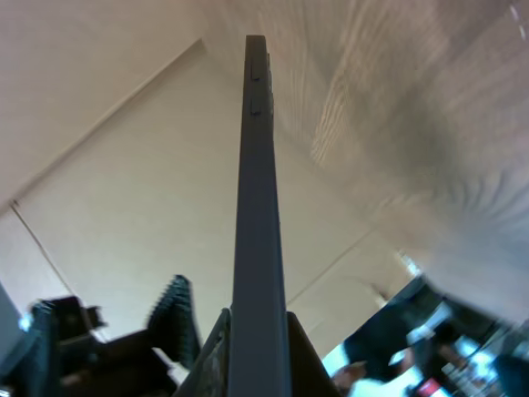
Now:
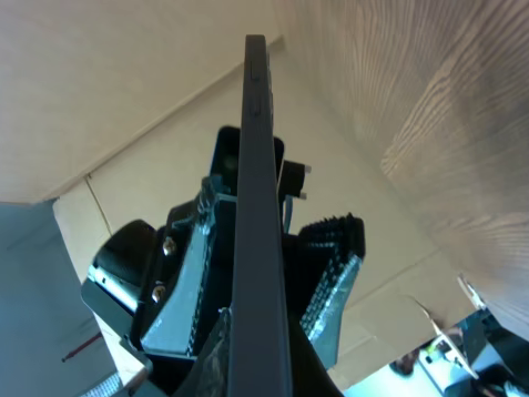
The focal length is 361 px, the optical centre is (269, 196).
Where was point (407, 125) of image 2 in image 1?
[323, 119]
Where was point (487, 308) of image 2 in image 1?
[424, 273]
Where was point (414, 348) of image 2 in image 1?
[363, 322]
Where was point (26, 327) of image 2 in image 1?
out of view
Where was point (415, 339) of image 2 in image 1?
[363, 314]
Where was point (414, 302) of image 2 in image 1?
[359, 279]
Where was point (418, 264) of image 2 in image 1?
[358, 243]
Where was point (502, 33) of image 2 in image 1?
[375, 39]
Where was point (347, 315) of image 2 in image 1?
[297, 304]
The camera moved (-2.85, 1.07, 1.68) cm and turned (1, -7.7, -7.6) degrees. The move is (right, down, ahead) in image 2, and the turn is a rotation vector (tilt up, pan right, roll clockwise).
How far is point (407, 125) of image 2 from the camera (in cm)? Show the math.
In image 1: (323, 119)
Lens distortion: small
With the camera's turn undone = (323, 119) rotated by (-1, 7.7, 7.6) degrees = (383, 135)
Disparity in x = 383 - 407 = -24 px
Pixels from centre = 383 - 269 = 114 px
Depth = (focal length * move right - pixels from centre * move ahead) / disparity = (361 * (-2.85) - 114 * 1.68) / (-24) = (-1028.85 - 191.52) / (-24) = -1220.37 / (-24) = 50.8 cm
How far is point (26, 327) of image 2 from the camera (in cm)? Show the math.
In image 1: out of view, so can't triangulate
Estimated depth ~ 245.8 cm
